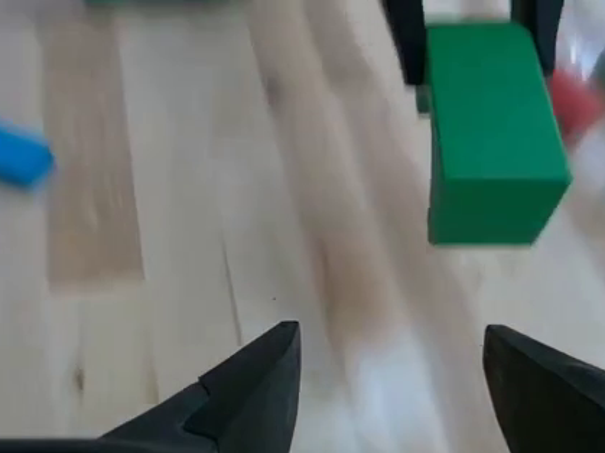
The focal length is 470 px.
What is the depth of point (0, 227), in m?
0.243
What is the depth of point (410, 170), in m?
0.301
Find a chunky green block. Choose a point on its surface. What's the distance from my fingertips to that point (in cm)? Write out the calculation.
Where the fingertips would meet: pixel (400, 341), depth ~ 10.9 cm
Chunky green block: pixel (500, 172), depth ~ 10.9 cm
Forward = object depth - fingertip depth = 10.9 - 10.9 = 0.0 cm
Right of the fingertips ~ 2.3 cm
Down from the fingertips ~ -3.9 cm
Distance = sqrt(forward**2 + right**2 + down**2) = sqrt(0.0**2 + 2.3**2 + (-3.9)**2) = 4.5 cm
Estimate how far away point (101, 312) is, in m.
0.233
